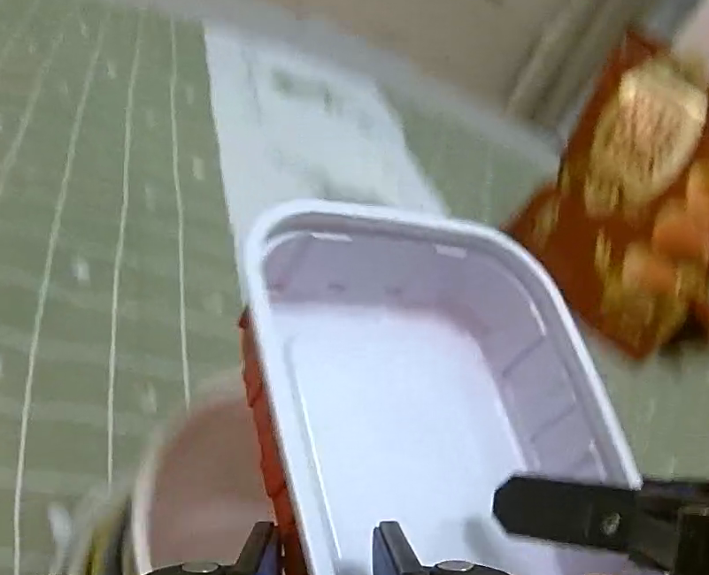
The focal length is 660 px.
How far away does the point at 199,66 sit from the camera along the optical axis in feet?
2.66

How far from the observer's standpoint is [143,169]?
563 millimetres

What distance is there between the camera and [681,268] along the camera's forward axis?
2.475ft

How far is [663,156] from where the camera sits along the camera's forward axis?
0.74 m

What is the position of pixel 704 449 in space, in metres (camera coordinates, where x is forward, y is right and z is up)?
(0.720, 0.435, -0.187)

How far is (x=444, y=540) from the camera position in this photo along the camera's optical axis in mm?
182

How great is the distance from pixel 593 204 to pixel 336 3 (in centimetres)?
162.1

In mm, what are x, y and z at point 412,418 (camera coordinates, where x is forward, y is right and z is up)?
(204, 18, -41)

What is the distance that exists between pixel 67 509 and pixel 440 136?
0.88 meters

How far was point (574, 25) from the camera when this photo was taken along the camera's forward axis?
208.0 cm

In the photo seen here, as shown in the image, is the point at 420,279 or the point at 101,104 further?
the point at 101,104

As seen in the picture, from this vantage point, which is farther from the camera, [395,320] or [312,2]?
[312,2]

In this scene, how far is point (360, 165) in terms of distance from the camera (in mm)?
799

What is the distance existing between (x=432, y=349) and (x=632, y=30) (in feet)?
2.33

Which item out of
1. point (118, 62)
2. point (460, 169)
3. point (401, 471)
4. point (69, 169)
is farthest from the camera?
point (460, 169)

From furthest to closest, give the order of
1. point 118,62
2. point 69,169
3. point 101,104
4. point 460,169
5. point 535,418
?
point 460,169 → point 118,62 → point 101,104 → point 69,169 → point 535,418

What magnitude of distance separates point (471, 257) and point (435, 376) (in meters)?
0.04

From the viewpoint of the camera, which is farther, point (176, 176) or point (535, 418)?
point (176, 176)

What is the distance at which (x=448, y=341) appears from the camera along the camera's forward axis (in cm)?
22.8

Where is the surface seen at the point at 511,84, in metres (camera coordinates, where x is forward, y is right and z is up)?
(2.343, 0.579, 0.765)

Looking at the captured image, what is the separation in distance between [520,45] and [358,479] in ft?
7.75

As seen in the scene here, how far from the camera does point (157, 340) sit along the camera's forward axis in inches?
16.34

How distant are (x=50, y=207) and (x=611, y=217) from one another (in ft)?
2.03
